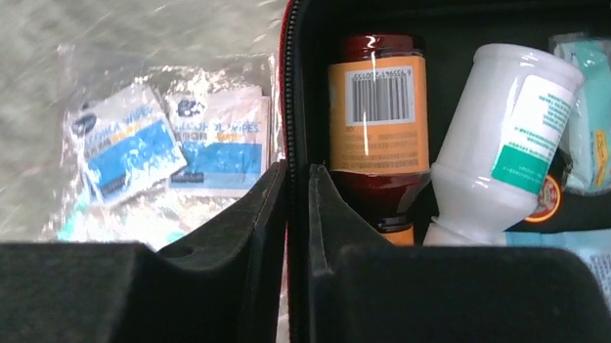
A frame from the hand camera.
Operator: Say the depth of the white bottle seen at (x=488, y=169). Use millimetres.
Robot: Somewhere near 178 mm.
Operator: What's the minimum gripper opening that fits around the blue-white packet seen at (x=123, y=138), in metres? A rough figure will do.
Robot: 0.06 m or so.
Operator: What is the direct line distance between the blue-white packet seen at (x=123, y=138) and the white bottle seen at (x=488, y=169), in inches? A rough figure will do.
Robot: That's roughly 7 in.
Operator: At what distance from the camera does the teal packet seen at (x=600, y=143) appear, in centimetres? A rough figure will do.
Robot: Close to 20 cm.
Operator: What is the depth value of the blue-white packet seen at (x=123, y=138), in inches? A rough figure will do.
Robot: Estimated at 9 in.
